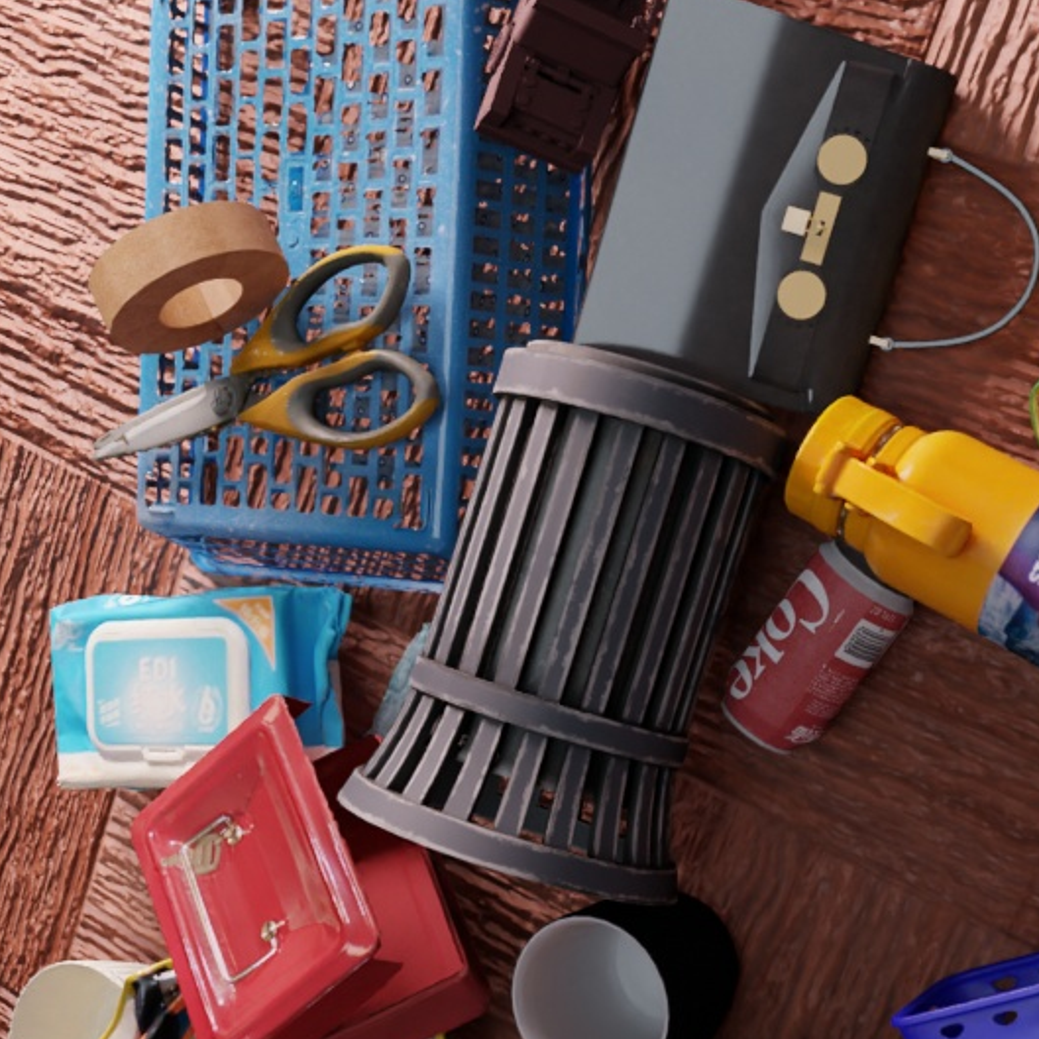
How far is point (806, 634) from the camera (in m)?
0.828
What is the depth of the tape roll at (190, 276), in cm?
88.2
